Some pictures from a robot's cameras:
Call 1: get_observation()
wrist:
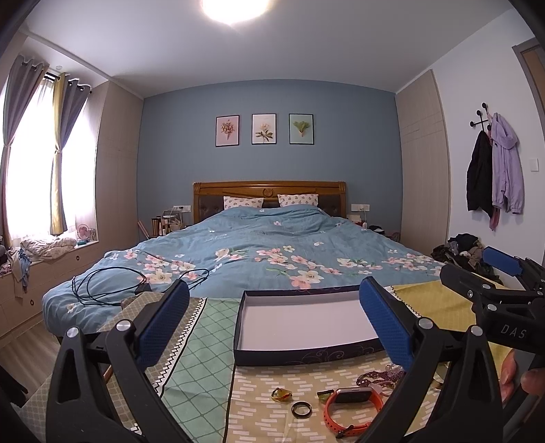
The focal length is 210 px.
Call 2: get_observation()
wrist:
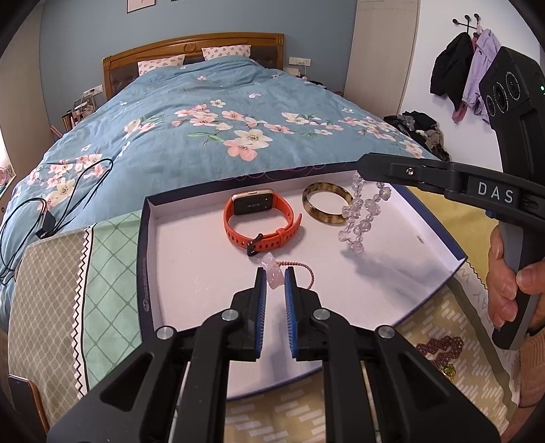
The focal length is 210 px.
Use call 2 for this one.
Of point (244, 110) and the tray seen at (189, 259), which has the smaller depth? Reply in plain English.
Of point (244, 110) and the tray seen at (189, 259), nearest the camera position is the tray seen at (189, 259).
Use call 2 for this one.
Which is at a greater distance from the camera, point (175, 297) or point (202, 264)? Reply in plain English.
Comparing point (202, 264) and point (175, 297), the more distant object is point (202, 264).
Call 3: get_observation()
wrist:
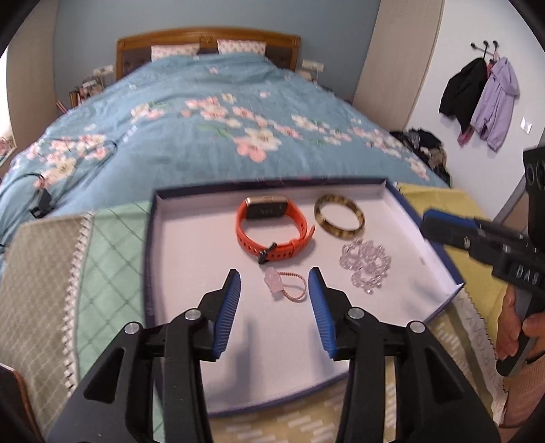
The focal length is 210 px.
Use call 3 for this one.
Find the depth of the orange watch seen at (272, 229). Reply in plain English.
The distance from the camera to the orange watch seen at (272, 229) is 0.2 m.
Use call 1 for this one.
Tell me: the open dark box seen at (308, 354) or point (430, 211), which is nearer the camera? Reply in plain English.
In the comparison between the open dark box seen at (308, 354) and point (430, 211), the closer to the camera is the open dark box seen at (308, 354).
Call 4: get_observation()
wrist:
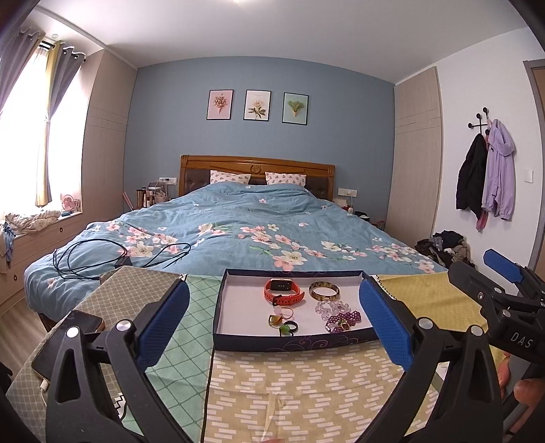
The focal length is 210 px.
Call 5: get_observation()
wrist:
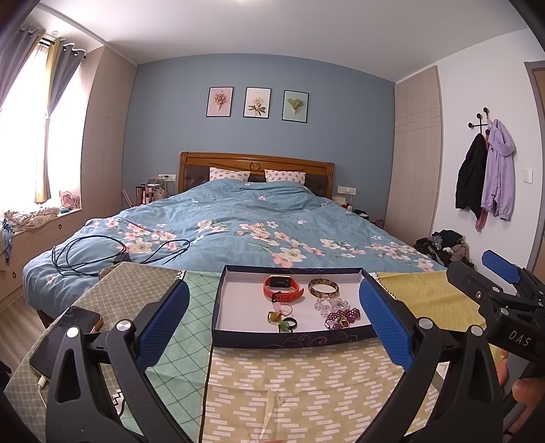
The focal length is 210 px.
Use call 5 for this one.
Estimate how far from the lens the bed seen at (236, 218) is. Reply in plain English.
Looking through the camera, the bed seen at (236, 218) is about 1.0 m away.
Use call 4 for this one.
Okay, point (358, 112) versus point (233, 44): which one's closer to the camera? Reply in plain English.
For point (358, 112) versus point (233, 44), closer to the camera is point (233, 44).
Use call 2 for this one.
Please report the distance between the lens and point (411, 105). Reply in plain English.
The camera sees point (411, 105) at a depth of 1.4 m.
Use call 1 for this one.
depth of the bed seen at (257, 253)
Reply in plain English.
The depth of the bed seen at (257, 253) is 0.9 m.
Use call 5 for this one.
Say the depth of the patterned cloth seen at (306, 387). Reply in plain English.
The z-distance from the camera to the patterned cloth seen at (306, 387) is 0.2 m.
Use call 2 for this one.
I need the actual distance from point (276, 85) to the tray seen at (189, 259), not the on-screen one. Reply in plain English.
From point (276, 85) to the tray seen at (189, 259) it is 1.3 m.
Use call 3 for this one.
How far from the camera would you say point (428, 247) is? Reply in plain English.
Relative to the camera, point (428, 247) sits at a depth of 0.2 m.
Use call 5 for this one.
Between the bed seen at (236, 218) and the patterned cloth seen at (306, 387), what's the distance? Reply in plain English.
From the bed seen at (236, 218) to the patterned cloth seen at (306, 387) it is 0.9 m.
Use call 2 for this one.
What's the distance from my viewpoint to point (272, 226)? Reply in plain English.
The camera sees point (272, 226) at a depth of 0.2 m.
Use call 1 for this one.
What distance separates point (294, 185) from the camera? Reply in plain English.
In camera coordinates, point (294, 185) has a depth of 2.4 m.
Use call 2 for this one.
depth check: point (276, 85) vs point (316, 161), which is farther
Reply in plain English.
Between point (276, 85) and point (316, 161), the more distant from the lens is point (276, 85).
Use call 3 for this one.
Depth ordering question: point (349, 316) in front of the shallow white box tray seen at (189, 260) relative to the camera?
yes
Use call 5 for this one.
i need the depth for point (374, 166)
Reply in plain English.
From the lens, point (374, 166) is about 2.4 m away.
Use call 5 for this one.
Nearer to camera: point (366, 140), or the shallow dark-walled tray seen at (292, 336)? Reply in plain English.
The nearer to the camera, of point (366, 140) and the shallow dark-walled tray seen at (292, 336), is the shallow dark-walled tray seen at (292, 336).
